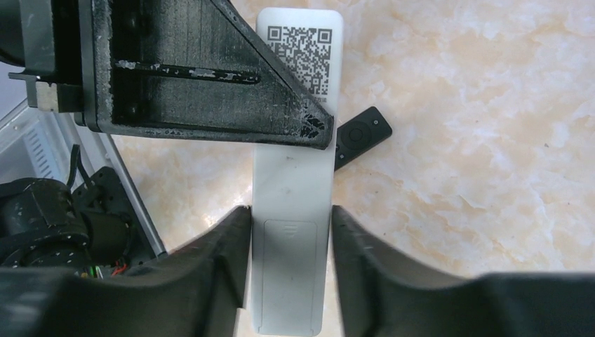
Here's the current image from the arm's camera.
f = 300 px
nearer to lens (pixel 259,272 / the black remote at 360,134) ... pixel 259,272
farther from lens, the white remote at 295,176 or pixel 415,15 ... pixel 415,15
Distance (the white remote at 295,176, the black remote at 360,134) (millimetres) ... 210
range to pixel 403,20 (millimetres) ... 353
est. distance pixel 403,20 to pixel 259,272 (millimetres) ... 340
camera-to-pixel 433,116 distance (millimetres) ... 321
